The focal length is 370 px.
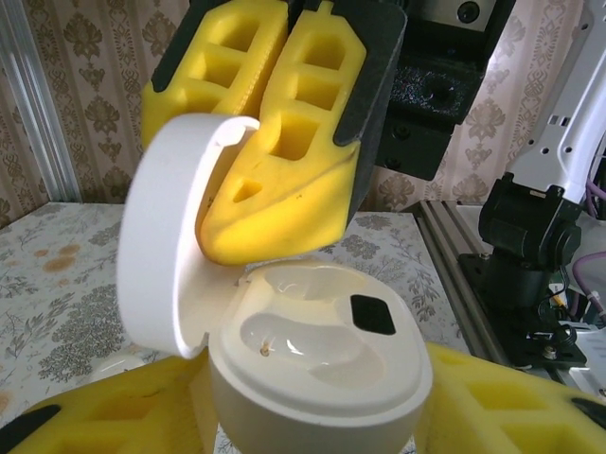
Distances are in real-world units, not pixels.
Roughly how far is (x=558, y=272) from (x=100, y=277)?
598mm

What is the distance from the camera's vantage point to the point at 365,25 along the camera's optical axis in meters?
0.086

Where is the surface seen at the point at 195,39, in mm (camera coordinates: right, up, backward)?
(-27, 47, -91)

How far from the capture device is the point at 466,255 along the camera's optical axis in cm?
52.3

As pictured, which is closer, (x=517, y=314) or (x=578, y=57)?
(x=578, y=57)

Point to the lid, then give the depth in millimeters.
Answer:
(175, 237), 63 millimeters

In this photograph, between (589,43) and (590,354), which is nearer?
(589,43)

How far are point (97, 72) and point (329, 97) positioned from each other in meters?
0.736

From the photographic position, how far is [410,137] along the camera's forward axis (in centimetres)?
13.2

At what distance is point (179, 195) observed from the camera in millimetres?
64

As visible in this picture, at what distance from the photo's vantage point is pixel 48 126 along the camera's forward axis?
69.9 cm

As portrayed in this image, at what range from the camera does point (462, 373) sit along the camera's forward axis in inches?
2.81

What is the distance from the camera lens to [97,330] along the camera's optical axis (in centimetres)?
40.2

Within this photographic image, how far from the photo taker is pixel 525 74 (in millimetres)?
613

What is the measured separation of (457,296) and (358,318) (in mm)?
425

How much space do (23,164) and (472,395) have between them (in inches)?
33.16

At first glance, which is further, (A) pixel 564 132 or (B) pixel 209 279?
(A) pixel 564 132

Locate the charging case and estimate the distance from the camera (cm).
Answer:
(322, 379), 6.2 cm

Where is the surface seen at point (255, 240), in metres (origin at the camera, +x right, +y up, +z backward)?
(-0.011, -0.003, -0.080)
